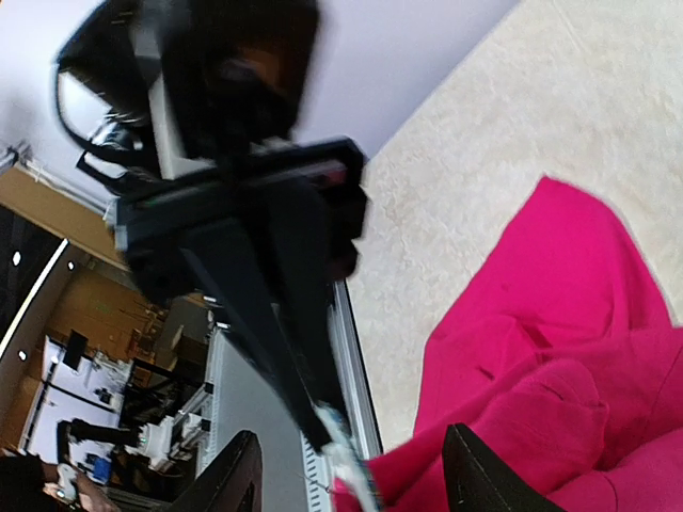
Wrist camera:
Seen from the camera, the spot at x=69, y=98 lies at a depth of 568 mm.
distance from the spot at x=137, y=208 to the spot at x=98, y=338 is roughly 5468 mm
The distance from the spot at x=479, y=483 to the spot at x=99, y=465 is 3386 mm.
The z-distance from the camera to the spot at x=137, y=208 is 110 mm.
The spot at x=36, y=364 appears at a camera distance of 3346 mm.
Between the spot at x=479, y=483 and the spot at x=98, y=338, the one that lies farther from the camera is the spot at x=98, y=338.
